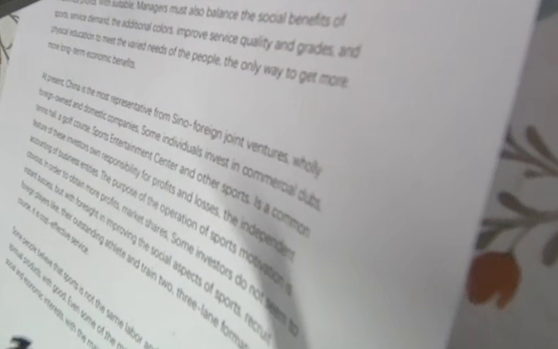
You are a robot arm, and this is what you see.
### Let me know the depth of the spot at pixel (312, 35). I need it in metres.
Its depth is about 0.116 metres.

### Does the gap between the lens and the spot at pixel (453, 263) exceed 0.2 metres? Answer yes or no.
no

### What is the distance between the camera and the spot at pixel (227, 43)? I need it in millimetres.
It's 131 millimetres away.

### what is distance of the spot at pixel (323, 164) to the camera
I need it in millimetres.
115 millimetres from the camera.

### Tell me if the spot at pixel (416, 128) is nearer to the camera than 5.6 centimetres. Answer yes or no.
no

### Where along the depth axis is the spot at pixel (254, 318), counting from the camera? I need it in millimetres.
The camera is 125 millimetres from the spot at pixel (254, 318).

